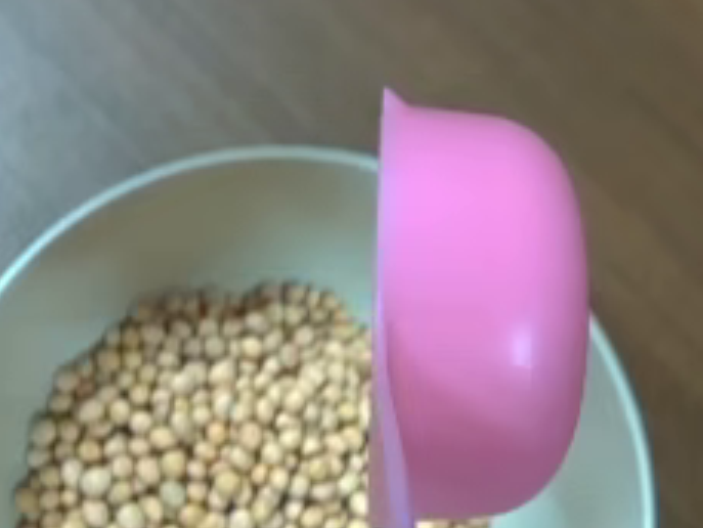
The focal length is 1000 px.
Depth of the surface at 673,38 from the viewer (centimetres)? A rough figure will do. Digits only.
45

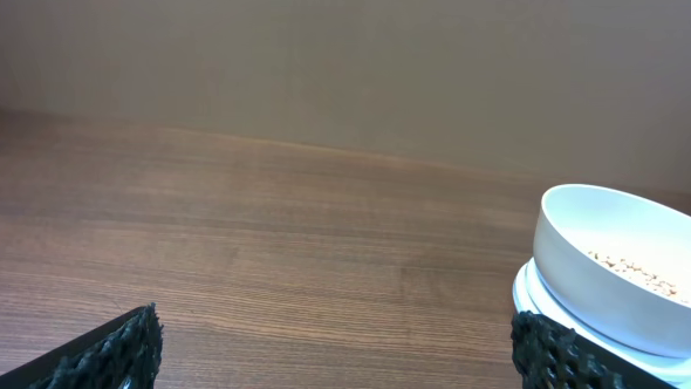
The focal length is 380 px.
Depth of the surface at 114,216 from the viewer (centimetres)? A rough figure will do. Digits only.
39

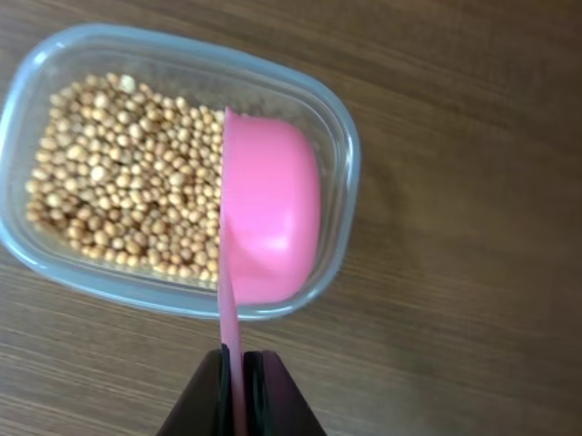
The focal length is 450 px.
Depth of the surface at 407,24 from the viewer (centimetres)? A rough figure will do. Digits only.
31

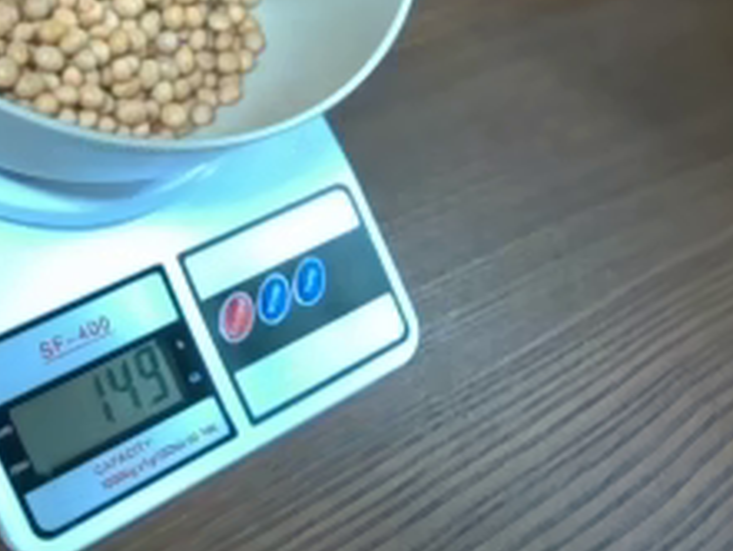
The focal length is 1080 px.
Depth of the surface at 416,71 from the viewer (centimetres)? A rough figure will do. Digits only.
41

